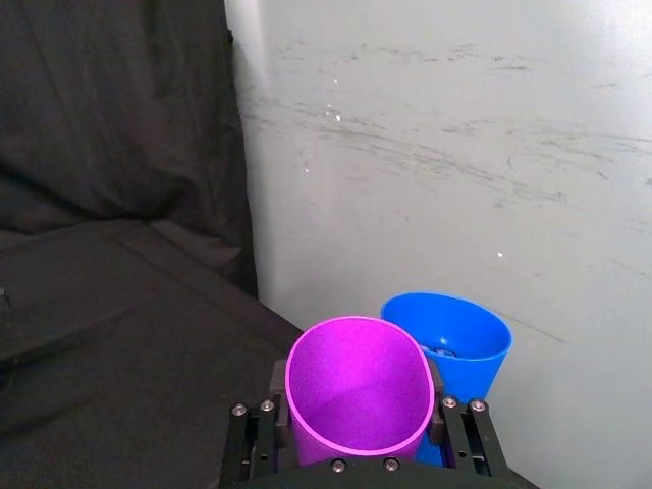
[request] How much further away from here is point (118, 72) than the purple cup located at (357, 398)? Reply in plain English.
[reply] Point (118, 72) is 43.5 centimetres farther back.
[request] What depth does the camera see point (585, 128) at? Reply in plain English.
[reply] It's roughly 43.2 centimetres from the lens.
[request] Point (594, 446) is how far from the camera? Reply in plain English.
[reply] 54.5 centimetres.
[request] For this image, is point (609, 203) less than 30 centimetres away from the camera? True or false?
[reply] false
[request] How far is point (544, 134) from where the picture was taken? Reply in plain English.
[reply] 46.5 centimetres or so.
